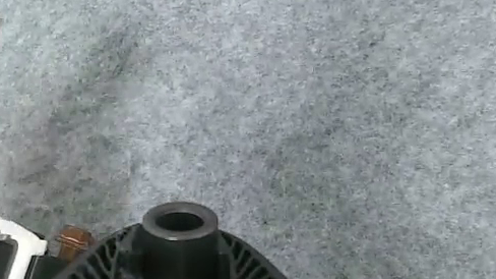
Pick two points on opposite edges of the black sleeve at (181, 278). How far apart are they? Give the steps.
True size: about 2.2 cm
Edge pixels: (133, 278), (220, 278)
Size in the image = 220 - 133 = 87 px
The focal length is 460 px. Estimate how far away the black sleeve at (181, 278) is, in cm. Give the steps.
Depth = focal length * true size / size in the image = 460 * 2.2 / 87 = 11.6 cm
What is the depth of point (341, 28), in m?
0.252
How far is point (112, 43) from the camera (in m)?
0.300
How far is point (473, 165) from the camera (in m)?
0.207
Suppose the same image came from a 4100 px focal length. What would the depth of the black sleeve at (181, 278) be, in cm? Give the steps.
Depth = focal length * true size / size in the image = 4100 * 2.2 / 87 = 103.7 cm
